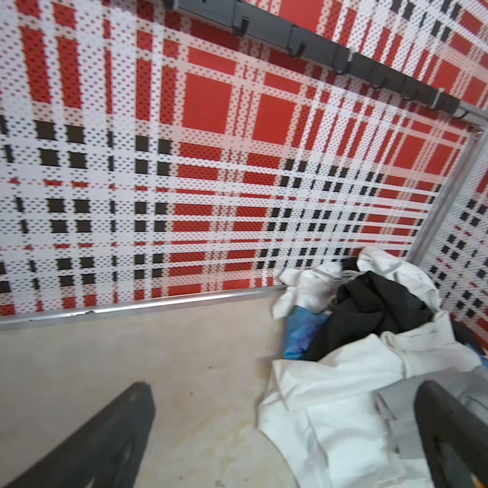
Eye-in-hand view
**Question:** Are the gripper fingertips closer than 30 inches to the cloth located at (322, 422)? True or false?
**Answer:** True

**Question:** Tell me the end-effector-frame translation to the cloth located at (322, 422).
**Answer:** Right by 2.4 inches, down by 12.3 inches and forward by 7.2 inches

